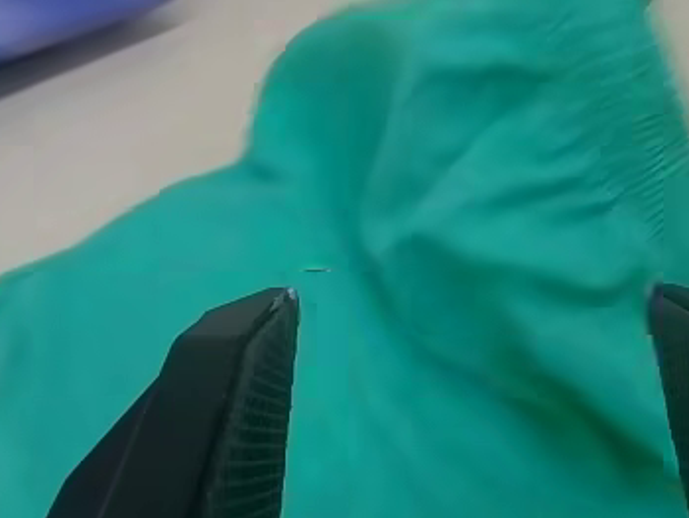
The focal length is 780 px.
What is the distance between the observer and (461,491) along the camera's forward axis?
0.20 metres

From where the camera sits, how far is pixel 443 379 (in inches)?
8.90

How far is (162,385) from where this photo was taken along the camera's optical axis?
7.8cm

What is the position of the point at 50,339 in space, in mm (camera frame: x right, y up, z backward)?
(-98, -27, -270)

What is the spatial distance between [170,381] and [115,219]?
0.25 metres

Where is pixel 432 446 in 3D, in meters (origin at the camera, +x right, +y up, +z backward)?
(0.025, -0.052, -0.214)

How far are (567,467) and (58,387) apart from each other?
0.16 m

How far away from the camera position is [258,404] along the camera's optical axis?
82 millimetres

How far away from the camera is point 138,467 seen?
0.07m

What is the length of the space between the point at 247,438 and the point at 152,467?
0.01 metres

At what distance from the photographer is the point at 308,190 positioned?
297mm

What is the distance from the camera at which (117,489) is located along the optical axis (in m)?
0.07

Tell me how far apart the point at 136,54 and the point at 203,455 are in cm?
39.9

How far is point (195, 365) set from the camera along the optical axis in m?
0.08

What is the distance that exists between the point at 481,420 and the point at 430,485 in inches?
0.91

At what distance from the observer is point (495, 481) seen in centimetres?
20.4

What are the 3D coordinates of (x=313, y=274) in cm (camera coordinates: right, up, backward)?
(-1.0, -0.5, -26.9)
